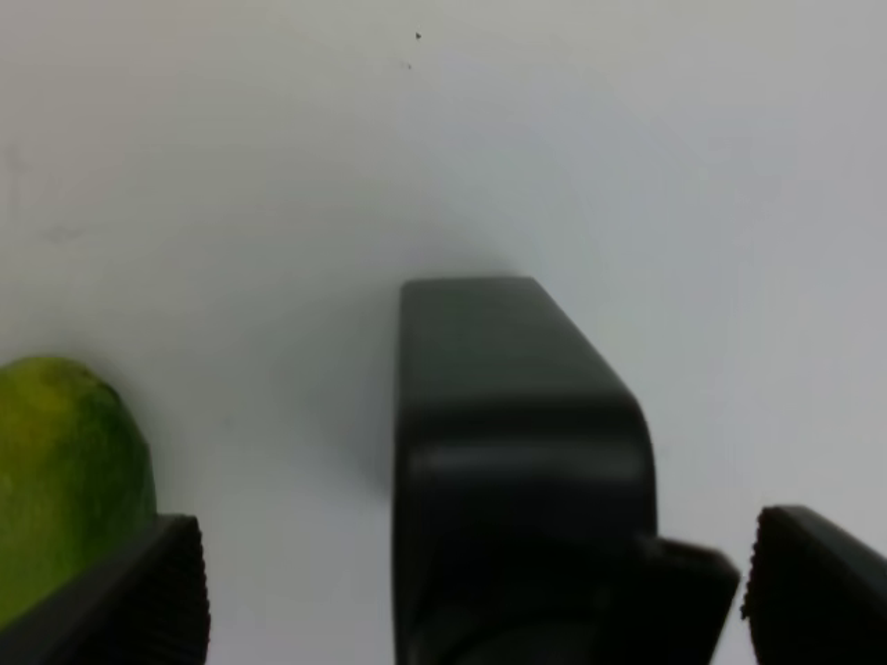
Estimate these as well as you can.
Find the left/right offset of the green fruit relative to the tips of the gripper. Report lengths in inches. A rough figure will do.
For the green fruit: 3 inches to the left.

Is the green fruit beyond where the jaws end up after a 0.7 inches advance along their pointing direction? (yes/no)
Yes

